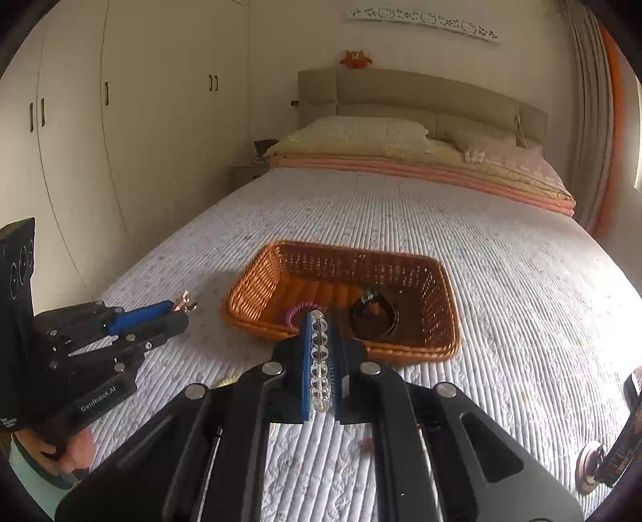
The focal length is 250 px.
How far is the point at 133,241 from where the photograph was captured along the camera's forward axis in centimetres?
103.6

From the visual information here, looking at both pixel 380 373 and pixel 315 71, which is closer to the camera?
pixel 380 373

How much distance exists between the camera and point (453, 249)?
515 mm

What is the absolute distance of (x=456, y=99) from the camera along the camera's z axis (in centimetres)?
119.5

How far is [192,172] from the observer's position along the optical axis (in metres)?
1.371

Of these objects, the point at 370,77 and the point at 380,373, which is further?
the point at 370,77

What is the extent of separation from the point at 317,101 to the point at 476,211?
1.328 metres

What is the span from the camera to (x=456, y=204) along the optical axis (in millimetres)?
781

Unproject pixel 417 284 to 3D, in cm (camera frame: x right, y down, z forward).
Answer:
(15.6, 3.6, 37.4)

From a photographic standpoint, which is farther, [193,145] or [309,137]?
[193,145]

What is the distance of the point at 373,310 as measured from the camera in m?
0.332

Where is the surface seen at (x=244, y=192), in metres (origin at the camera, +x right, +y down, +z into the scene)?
(-0.274, -0.251, 0.851)

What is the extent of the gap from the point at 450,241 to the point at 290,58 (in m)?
1.861

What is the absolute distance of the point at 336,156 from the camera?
1.106m

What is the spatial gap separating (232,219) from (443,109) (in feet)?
4.933

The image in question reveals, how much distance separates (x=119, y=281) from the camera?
16.61 inches

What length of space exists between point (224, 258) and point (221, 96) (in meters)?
1.592
